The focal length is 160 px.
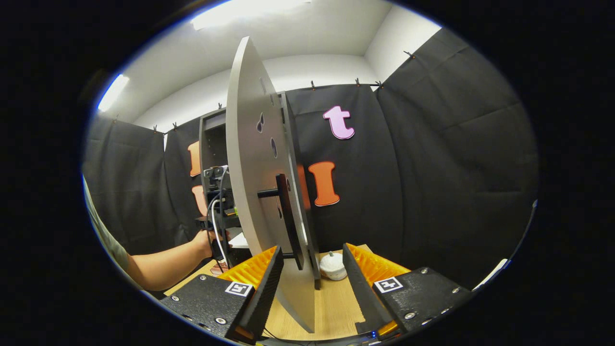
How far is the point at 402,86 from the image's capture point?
0.732 m

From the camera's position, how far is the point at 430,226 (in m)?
0.707

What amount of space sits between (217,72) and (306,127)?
1571 millimetres

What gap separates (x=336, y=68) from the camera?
4.243 feet

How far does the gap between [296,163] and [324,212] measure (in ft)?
1.708

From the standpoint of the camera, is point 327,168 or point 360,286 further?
point 327,168

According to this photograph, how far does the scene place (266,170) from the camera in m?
0.234

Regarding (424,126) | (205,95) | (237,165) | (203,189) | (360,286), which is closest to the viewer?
(360,286)

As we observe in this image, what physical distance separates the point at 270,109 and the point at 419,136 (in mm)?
881

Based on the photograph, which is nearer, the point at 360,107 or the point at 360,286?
the point at 360,286

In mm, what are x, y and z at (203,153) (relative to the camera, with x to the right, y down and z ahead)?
(-416, -104, 503)

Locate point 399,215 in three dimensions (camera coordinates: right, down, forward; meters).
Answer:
(0.617, 0.296, 0.896)

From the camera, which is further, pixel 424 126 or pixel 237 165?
pixel 424 126

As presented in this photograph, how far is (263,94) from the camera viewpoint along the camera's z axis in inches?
10.96

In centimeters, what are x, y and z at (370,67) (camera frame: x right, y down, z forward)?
(73.4, -148.8, 129.7)

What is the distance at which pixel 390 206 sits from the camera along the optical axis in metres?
0.903

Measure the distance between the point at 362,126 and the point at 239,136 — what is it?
0.956 m

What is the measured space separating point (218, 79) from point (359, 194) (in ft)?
6.576

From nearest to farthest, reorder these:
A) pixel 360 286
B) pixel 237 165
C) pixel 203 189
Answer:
pixel 360 286, pixel 237 165, pixel 203 189

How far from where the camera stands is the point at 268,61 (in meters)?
1.273

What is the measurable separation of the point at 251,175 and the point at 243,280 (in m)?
0.127

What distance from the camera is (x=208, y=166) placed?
1.752 ft

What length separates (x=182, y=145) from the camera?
36.54 inches
